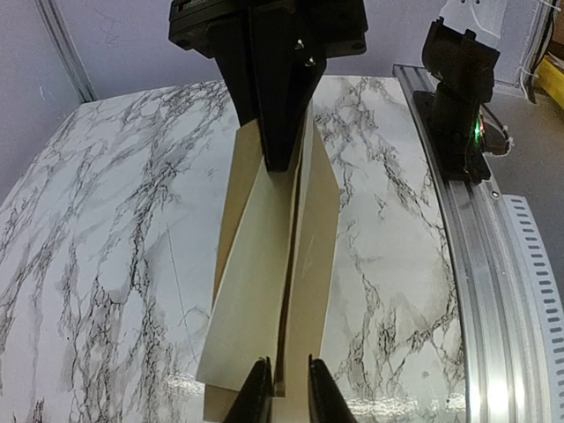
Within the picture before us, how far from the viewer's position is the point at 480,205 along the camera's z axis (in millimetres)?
286

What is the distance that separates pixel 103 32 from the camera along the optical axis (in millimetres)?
485

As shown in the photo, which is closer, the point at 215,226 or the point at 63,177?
the point at 215,226

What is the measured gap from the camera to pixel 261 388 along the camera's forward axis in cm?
7.4

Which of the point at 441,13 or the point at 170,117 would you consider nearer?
the point at 441,13

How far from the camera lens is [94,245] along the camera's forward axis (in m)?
0.301

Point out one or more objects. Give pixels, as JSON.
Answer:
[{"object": "paler panel", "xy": [251, 291]}]

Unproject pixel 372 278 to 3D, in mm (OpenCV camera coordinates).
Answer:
(74, 53, 251)

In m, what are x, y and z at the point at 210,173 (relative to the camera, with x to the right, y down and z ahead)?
(-0.094, -0.054, 0.350)

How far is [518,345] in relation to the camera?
0.633 ft

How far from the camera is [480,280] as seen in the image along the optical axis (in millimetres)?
235

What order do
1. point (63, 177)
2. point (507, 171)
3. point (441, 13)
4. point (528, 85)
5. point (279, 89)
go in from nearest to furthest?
point (279, 89), point (441, 13), point (507, 171), point (63, 177), point (528, 85)

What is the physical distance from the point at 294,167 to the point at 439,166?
25.6 centimetres

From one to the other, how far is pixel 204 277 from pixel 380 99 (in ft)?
1.176

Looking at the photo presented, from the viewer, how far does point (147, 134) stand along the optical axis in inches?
16.67

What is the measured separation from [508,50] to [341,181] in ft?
1.588

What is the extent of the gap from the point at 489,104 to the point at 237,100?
0.493 metres

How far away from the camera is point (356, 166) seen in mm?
335
